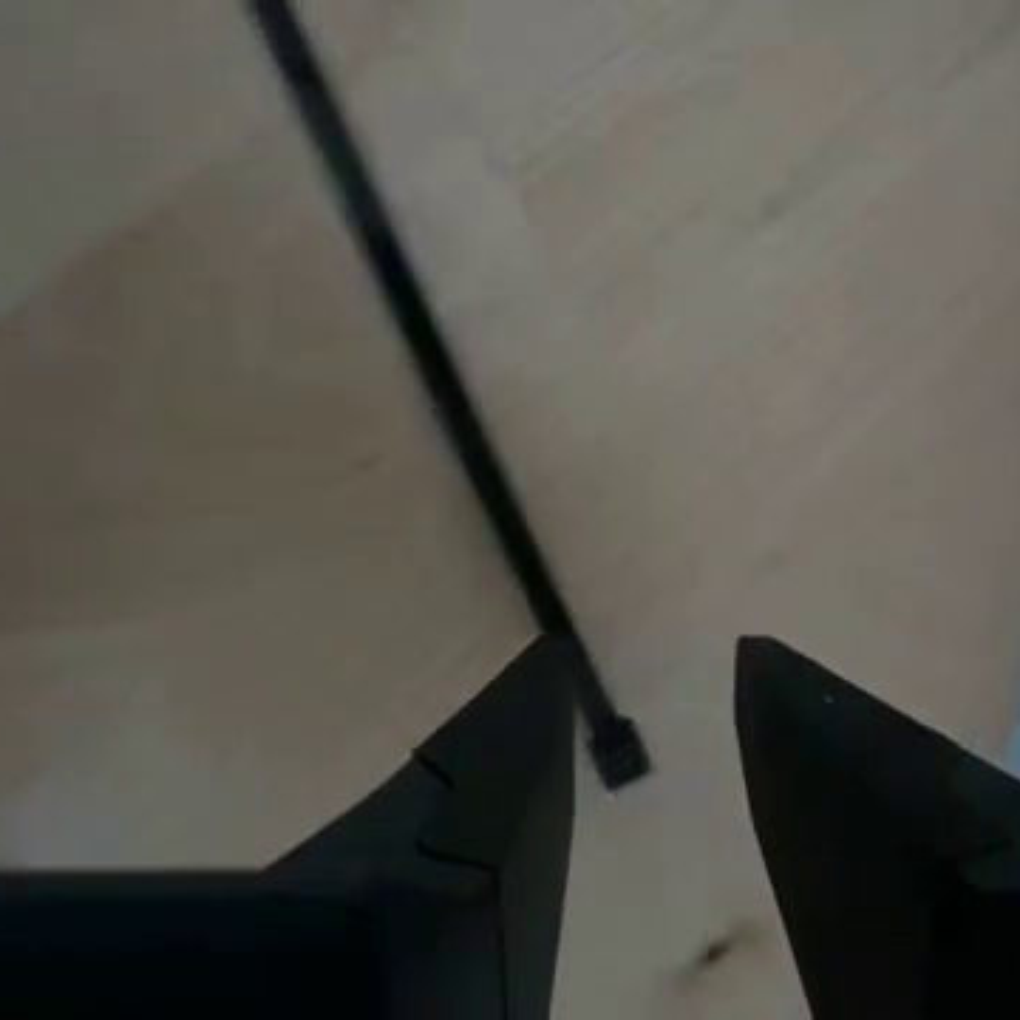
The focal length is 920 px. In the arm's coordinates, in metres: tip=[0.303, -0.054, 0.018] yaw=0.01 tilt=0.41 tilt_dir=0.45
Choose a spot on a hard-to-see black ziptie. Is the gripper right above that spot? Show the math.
Hard-to-see black ziptie: at (619, 755)
Where the gripper would land: (592, 627)
Offset right in the picture ≈ 0.004 m
Offset up in the picture ≈ -0.020 m
Picture right, in the arm's axes = (cos(yaw), sin(yaw)) = (cos(0.01), sin(0.01)) = (1.000, 0.010)
Picture up, in the arm's axes = (-sin(yaw), cos(yaw)) = (-0.010, 1.000)
Move = offset right × picture right + offset up × picture up = 0.004 × (1.000, 0.010) + (-0.020) × (-0.010, 1.000) = (0.004, -0.020) m
Goal = tip + move = (0.303, -0.054) + (0.004, -0.020) = (0.307, -0.074) m
Length of the move = √(0.004² + (-0.020)²) = 0.02040 m
Lined up (within 0.02 m)? 0.02040 ≥ 0.02, so no
